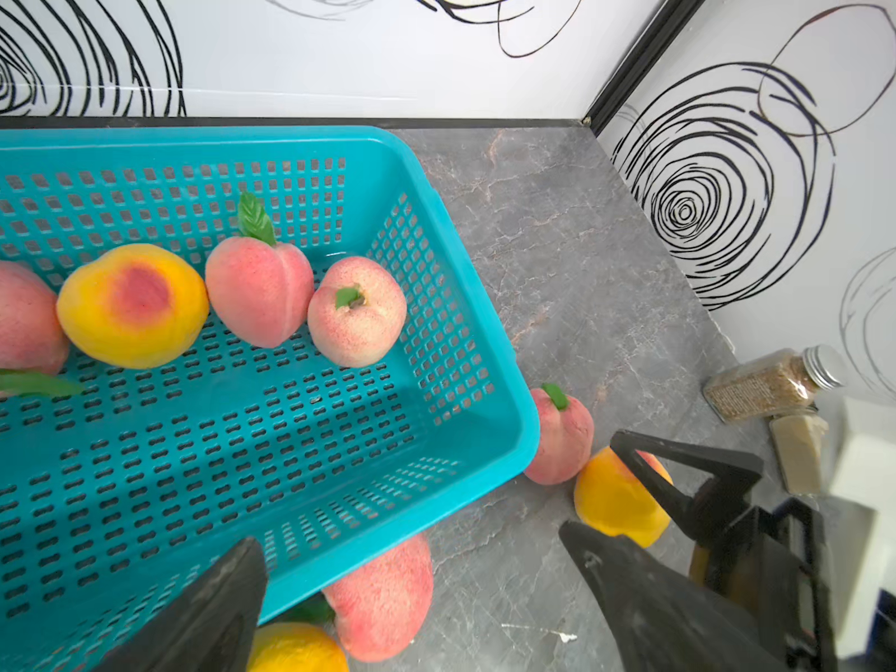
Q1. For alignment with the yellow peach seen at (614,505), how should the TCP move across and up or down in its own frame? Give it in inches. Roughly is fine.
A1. right by 6 in, down by 6 in

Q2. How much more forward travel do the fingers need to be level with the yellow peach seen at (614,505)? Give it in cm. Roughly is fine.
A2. 15 cm

